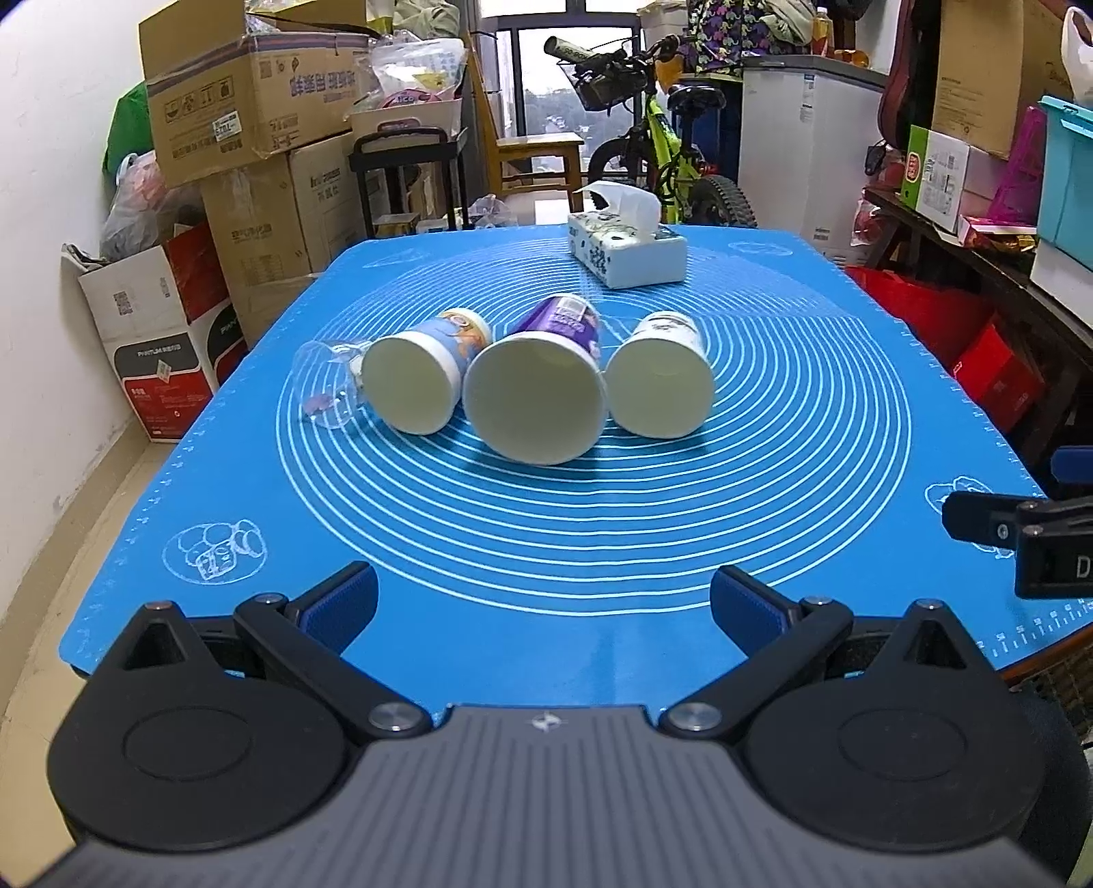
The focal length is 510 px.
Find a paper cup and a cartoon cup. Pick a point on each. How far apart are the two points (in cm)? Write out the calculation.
Paper cup: pixel (533, 393), depth ≈ 27.4 cm
Cartoon cup: pixel (411, 371), depth ≈ 30.1 cm
Gap in the image plane ≈ 7.7 cm
Depth gap = 30.1 - 27.4 = 2.7 cm
Straight-line distance = sqrt(gap in the image plane^2 + depth gap^2) = sqrt(7.7^2 + 2.7^2) = 8.2 cm
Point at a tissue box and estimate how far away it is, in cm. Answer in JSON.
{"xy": [605, 244], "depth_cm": 46.8}
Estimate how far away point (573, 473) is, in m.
0.295
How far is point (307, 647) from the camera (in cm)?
7.3
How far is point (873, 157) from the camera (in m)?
1.052
